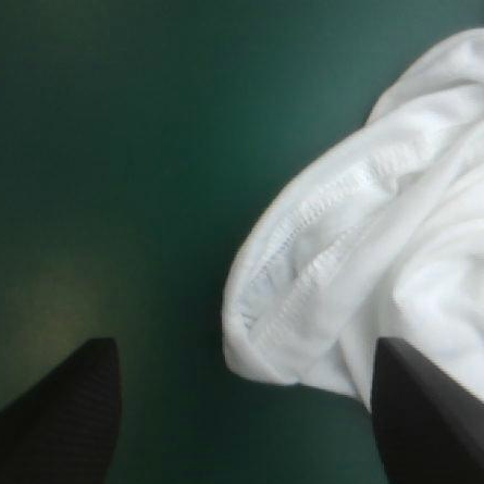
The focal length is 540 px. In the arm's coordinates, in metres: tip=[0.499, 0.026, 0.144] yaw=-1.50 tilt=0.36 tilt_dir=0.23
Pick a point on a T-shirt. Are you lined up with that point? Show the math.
T-shirt: pixel (424, 239)
Where the gripper would land: (259, 335)
Error right in the image ≈ 0.049 m
Error up in the image ≈ 0.029 m
Image right, in the arm's axes = (cos(yaw), sin(yaw)) = (cos(-1.50), sin(-1.50)) = (0.071, -0.997)
Image up, in the arm's axes = (-sin(yaw), cos(yaw)) = (0.997, 0.071)
Move = error right · image right + error up · image up = 0.049 · (0.071, -0.997) + 0.029 · (0.997, 0.071) = (0.032, -0.047) m
Goal = tip + move = (0.499, 0.026) + (0.032, -0.047) = (0.531, -0.021) m
Distance to move = √(0.032² + (-0.047)²) = 0.057 m
Lined up (within 0.02 m)? 0.057 ≥ 0.02, so no
